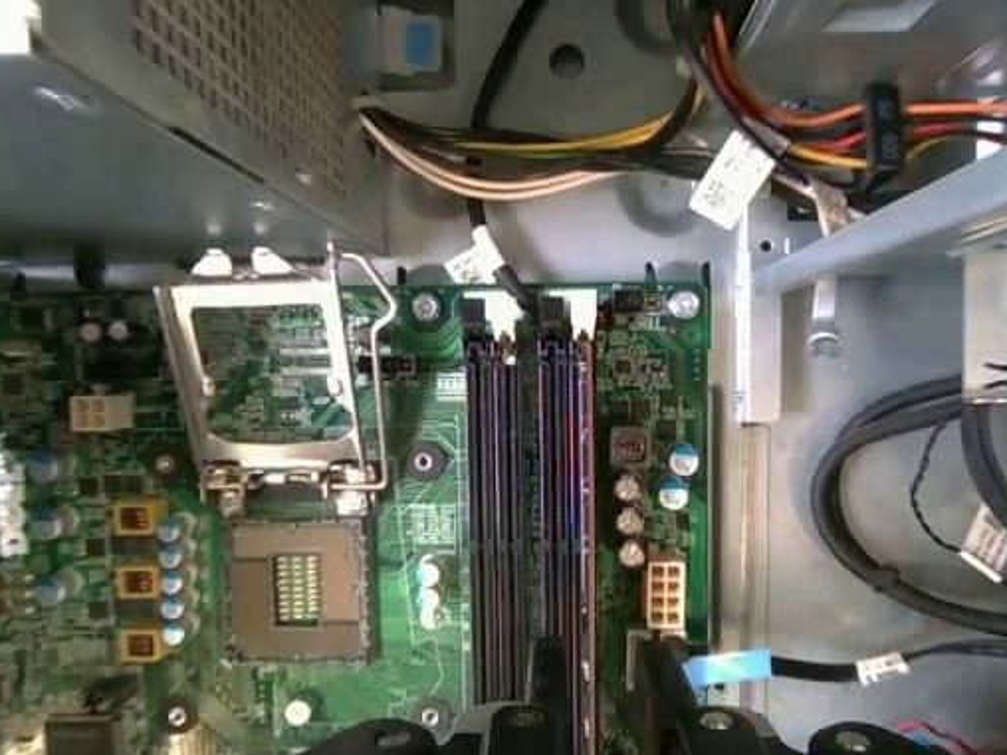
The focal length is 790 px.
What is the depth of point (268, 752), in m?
0.229
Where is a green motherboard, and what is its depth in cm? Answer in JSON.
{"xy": [32, 591], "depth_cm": 22.7}
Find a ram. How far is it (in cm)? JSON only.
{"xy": [585, 534], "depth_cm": 21.2}
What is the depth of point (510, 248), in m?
0.227
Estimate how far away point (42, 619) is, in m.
0.227
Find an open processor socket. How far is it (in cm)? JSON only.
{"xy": [290, 591], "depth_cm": 22.5}
